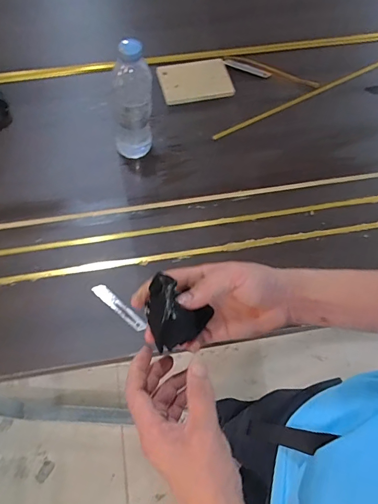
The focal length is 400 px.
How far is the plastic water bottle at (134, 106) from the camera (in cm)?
65.4
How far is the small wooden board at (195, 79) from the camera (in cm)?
80.5
